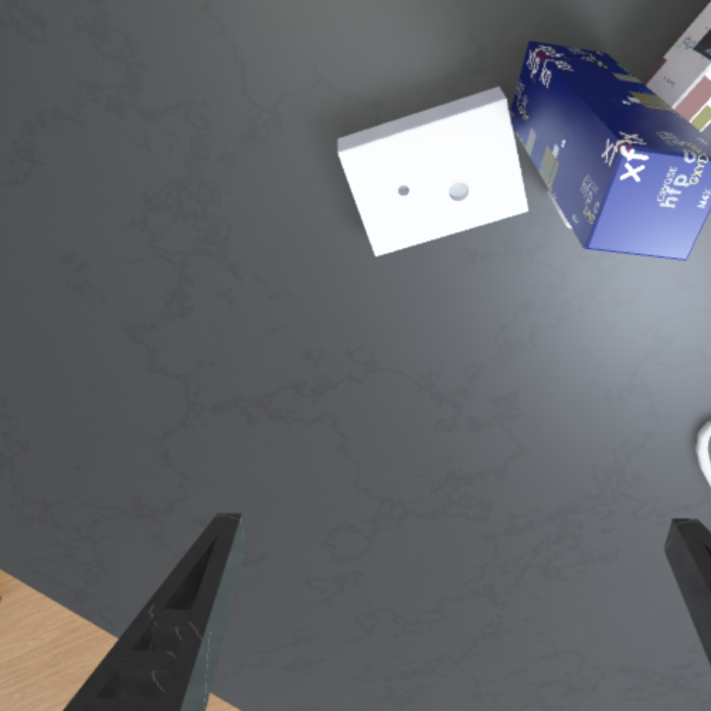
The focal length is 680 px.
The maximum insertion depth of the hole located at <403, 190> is 0.6 centimetres.
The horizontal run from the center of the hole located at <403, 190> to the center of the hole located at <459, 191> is 2.0 centimetres.
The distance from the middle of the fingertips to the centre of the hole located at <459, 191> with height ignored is 2.3 centimetres.
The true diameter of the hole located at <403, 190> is 0.5 centimetres.
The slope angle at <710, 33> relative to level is 90 degrees.
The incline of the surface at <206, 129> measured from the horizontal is 0 degrees.
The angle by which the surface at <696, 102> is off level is 0 degrees.
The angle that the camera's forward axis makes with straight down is 38 degrees.
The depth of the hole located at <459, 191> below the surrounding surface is 0.5 centimetres.
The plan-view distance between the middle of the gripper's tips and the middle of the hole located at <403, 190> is 0.4 centimetres.
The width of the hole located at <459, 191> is 0.8 centimetres.
